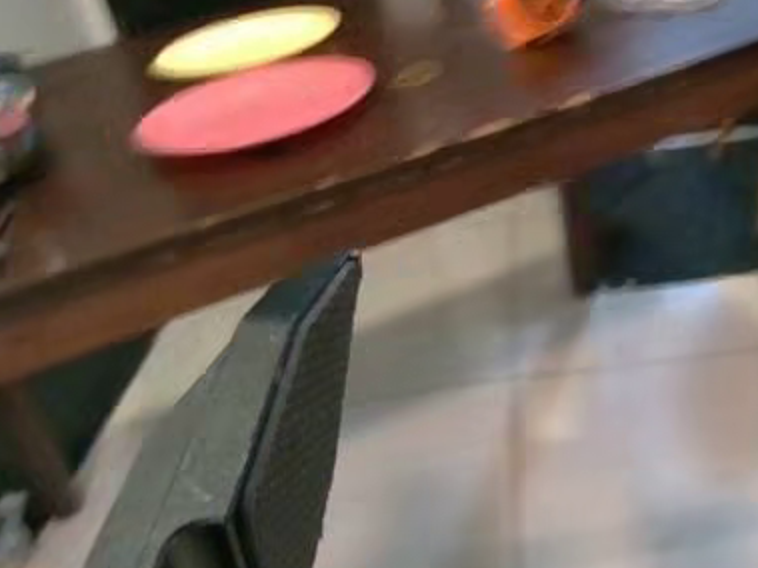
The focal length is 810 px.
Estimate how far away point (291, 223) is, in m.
0.595
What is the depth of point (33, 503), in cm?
117.2
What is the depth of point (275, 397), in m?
0.077
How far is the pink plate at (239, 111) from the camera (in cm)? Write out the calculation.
True size ≈ 22.5 cm
Endpoints: (132, 142), (375, 73)
Apparent size = √((375 − 132)² + (142 − 73)²) = 253 px
Depth = focal length × true size ÷ apparent size = 810 × 22.5 ÷ 253 = 72.0 cm
